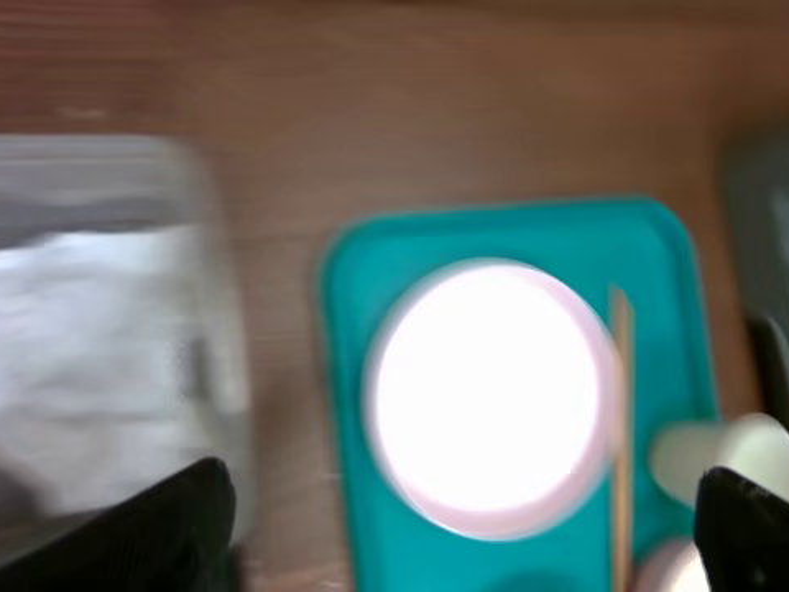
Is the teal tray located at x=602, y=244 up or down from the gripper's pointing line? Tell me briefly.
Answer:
Move the gripper down.
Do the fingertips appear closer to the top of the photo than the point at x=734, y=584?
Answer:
Yes.
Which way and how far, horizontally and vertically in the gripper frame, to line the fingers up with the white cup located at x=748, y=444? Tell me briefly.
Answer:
You'd move 19.2 centimeters right and 17.7 centimeters down.
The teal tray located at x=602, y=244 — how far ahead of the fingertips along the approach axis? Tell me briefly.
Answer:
33.6 centimeters or so.
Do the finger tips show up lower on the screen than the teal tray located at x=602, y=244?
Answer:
Yes.
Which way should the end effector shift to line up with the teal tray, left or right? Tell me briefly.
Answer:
I'm going with right.
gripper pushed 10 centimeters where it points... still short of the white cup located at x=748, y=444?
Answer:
Yes.
